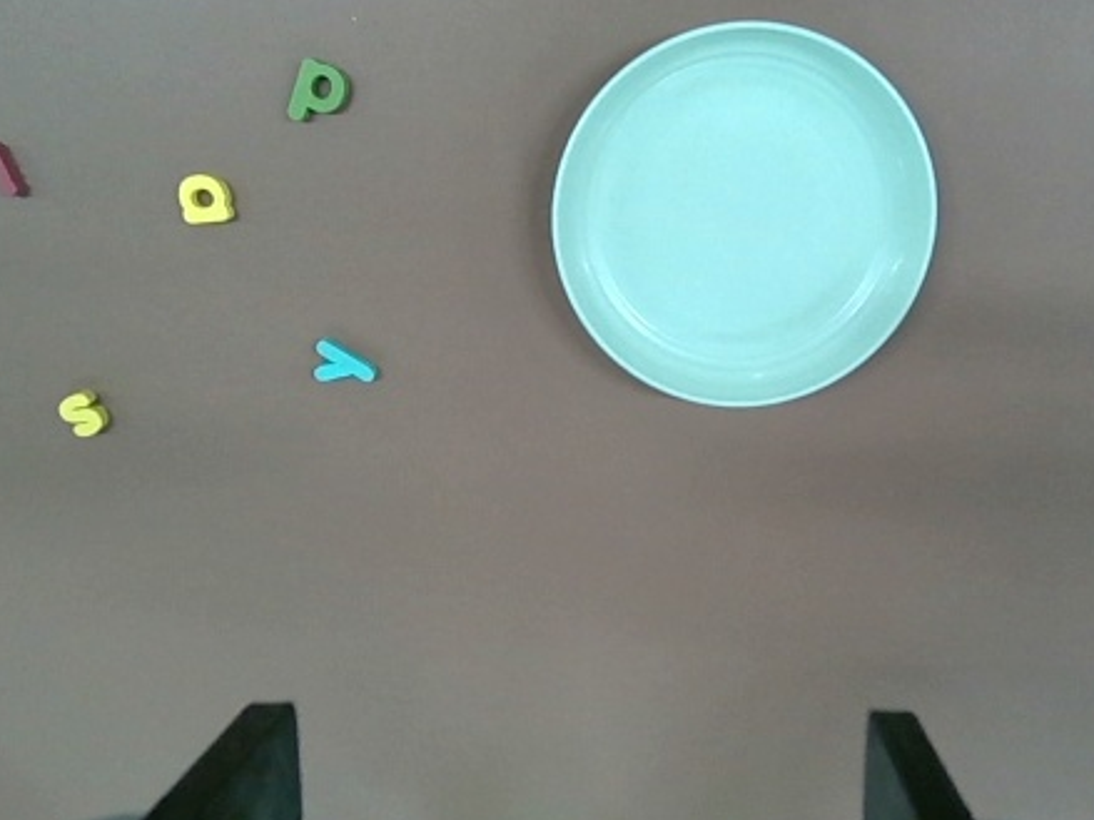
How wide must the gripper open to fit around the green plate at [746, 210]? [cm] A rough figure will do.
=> 20
